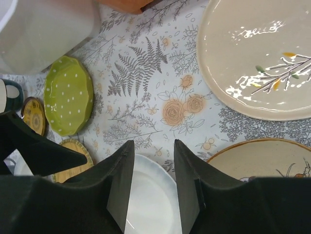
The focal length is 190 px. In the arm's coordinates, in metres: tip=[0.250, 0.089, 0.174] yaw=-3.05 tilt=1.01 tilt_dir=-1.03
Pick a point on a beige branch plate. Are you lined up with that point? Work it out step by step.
Beige branch plate: pixel (262, 59)
Spot straight below the gripper: (217, 131)
Gap right in the picture: about 0.060 m
Gap up in the picture: about 0.095 m
Picture right, in the arm's axes = (cos(yaw), sin(yaw)) = (cos(-3.05), sin(-3.05)) = (-0.996, -0.091)
Picture up, in the arm's axes = (-sin(yaw), cos(yaw)) = (0.091, -0.996)
Move = gap right * picture right + gap up * picture up = 0.060 * (-0.996, -0.091) + 0.095 * (0.091, -0.996) = (-0.051, -0.100) m
Goal = tip + move = (0.250, 0.089) + (-0.051, -0.100) = (0.199, -0.011) m
Distance to move = sqrt((-0.051)^2 + (-0.100)^2) = 0.112 m
Lined up (within 0.02 m)? 0.112 >= 0.02, so no
